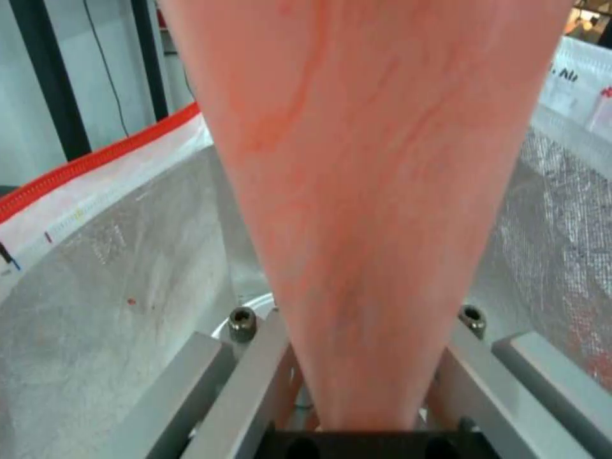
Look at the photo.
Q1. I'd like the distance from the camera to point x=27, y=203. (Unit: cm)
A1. About 16.5 cm.

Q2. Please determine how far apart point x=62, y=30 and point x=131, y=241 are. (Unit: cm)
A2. About 83.8 cm.

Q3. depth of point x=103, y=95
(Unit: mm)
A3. About 908 mm.

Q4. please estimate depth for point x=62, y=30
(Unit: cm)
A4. About 77.6 cm.

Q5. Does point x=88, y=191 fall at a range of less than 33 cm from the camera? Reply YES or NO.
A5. YES.

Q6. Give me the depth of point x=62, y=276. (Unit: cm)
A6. About 18.9 cm.

